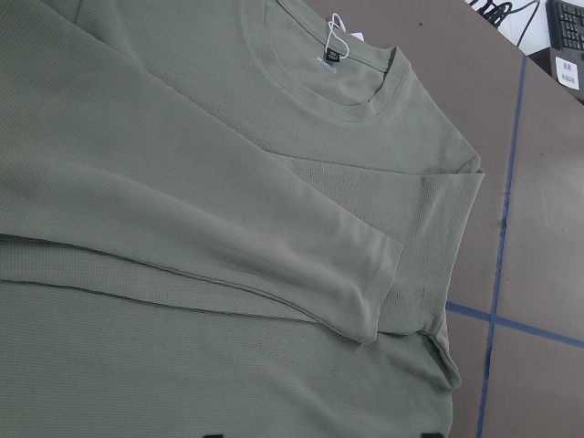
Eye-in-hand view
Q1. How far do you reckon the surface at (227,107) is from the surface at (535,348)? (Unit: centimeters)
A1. Approximately 54.1 centimeters.

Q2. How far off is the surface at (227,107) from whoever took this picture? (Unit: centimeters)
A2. Approximately 37.2 centimeters.

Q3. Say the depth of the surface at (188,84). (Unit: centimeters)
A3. Approximately 35.4 centimeters.

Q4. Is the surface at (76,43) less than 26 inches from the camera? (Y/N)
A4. Y.

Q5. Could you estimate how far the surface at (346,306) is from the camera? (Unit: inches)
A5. Approximately 16.4 inches.

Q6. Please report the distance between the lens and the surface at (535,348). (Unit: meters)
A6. Approximately 0.601 meters.

